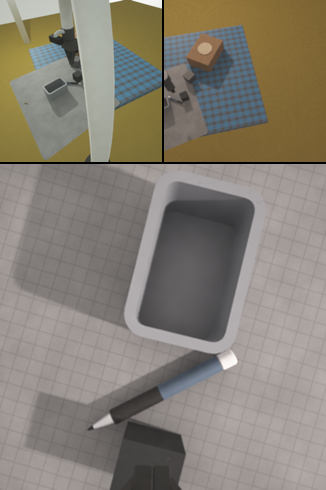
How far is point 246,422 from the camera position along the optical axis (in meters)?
0.26

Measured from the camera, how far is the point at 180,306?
257 millimetres

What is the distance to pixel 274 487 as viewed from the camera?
26.0 centimetres

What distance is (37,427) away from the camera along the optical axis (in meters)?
0.26

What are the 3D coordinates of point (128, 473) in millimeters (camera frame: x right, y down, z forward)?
(-22, 94, 216)

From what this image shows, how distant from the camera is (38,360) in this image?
257 millimetres

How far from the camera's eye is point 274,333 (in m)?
0.26

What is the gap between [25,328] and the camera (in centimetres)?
25.7

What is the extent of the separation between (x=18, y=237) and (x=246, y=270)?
0.574ft

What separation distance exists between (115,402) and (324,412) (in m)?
0.16

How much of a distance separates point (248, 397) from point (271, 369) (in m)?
0.03

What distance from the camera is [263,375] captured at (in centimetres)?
26.1

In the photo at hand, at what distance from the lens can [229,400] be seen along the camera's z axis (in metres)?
0.26

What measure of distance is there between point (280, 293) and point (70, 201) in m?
0.18

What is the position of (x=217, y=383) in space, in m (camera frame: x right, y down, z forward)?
(0.042, 0.043, 0.260)

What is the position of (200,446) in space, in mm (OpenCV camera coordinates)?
(28, 92, 259)

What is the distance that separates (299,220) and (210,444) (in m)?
0.19
